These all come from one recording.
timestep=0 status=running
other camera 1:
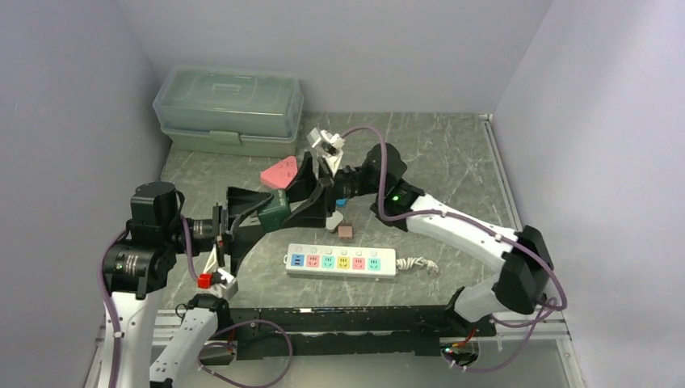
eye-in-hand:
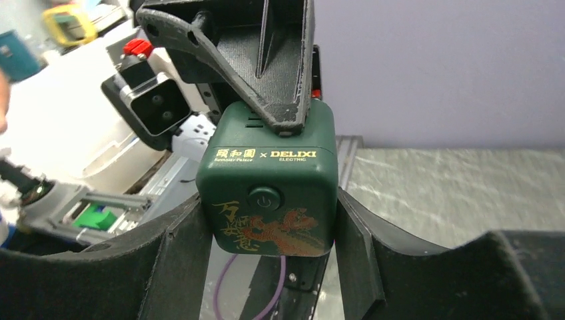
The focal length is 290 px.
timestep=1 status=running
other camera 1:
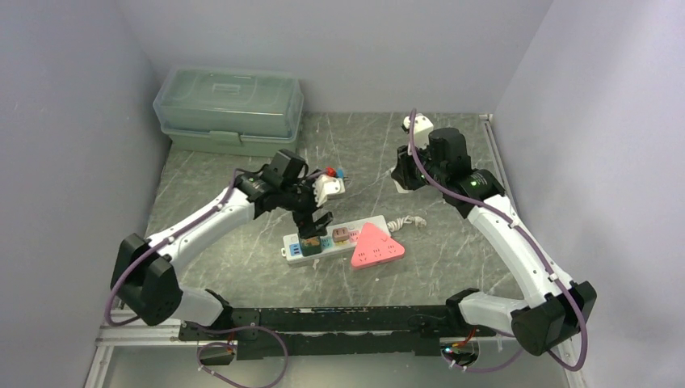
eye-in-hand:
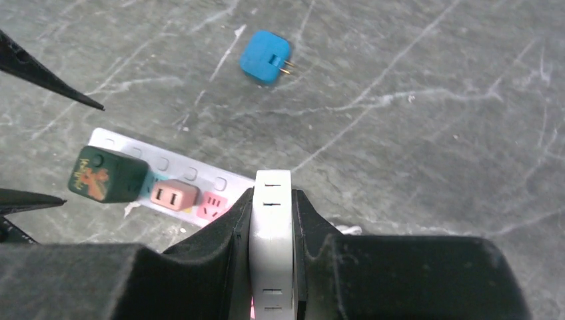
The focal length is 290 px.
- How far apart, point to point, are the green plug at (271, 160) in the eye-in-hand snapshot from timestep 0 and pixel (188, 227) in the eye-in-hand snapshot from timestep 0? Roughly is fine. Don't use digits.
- Thirty-nine millimetres.
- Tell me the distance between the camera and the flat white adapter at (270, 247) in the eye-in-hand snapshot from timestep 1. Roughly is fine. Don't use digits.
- One hundred eleven millimetres.
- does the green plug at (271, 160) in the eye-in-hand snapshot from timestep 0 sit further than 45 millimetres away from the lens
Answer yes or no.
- Yes.
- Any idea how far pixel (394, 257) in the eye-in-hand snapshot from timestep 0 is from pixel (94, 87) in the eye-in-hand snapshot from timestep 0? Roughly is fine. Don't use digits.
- Two thousand one hundred twenty-nine millimetres.
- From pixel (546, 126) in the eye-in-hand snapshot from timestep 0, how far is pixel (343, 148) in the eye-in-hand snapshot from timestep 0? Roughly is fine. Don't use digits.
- Three hundred ninety-eight millimetres.
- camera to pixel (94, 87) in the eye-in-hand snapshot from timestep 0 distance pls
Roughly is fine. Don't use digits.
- One thousand seven hundred fifty-five millimetres.
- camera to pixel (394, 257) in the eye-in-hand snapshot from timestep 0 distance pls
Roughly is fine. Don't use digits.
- Sixty-five millimetres.
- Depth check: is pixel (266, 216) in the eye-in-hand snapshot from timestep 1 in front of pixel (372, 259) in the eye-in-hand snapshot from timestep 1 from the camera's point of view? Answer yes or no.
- No.
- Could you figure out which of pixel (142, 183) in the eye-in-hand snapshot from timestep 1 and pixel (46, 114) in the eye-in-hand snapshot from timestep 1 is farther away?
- Pixel (46, 114) in the eye-in-hand snapshot from timestep 1.
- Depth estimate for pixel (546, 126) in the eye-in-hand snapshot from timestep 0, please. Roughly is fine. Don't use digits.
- Five hundred forty-seven millimetres.
